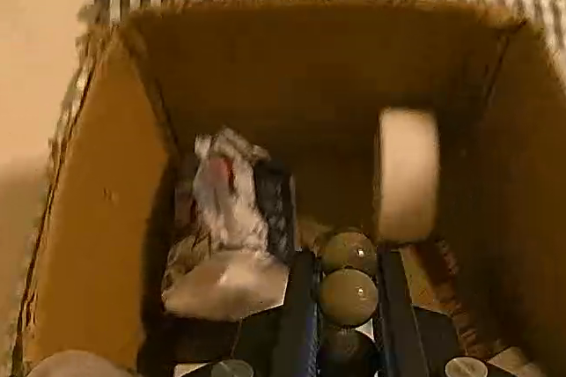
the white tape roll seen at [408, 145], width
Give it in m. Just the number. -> 0.035
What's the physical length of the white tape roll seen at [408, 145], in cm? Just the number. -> 7.5
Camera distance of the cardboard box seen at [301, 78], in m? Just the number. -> 0.301
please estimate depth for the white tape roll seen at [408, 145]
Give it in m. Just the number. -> 0.294
